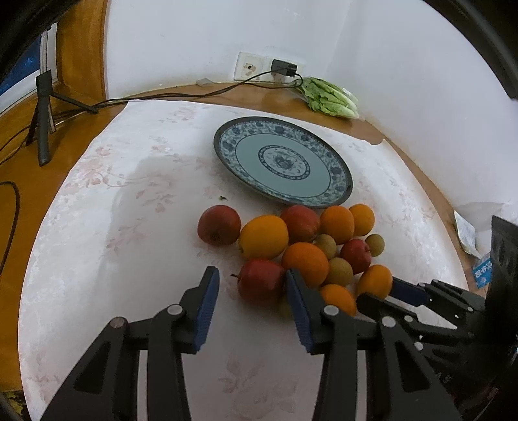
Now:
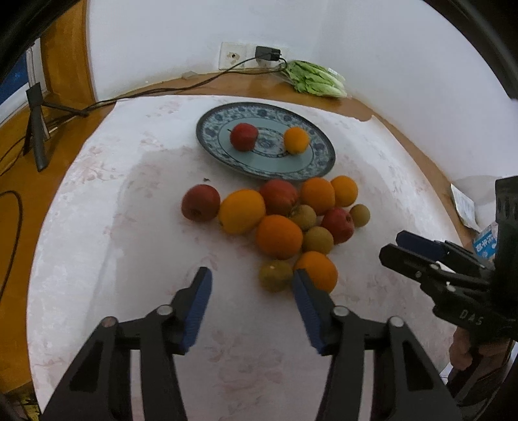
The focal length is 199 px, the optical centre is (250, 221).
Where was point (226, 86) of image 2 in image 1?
[240, 98]
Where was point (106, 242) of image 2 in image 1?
[110, 257]
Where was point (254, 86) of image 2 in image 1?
[268, 101]
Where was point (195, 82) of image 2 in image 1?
[210, 91]
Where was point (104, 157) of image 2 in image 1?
[112, 160]
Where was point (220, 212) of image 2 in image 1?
[241, 237]
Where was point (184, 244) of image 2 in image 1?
[199, 268]
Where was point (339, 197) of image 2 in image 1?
[357, 226]
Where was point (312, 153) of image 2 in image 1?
[329, 177]
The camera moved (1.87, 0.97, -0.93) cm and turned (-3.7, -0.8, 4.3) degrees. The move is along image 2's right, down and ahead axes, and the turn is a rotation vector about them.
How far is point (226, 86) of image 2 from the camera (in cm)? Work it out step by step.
Match in image 1: (240, 98)
Lens distortion: too large to triangulate
Depth ≈ 36.2 cm
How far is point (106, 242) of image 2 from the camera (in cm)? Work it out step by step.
Match in image 1: (110, 257)
Lens distortion: too large to triangulate
Depth ≈ 13.4 cm
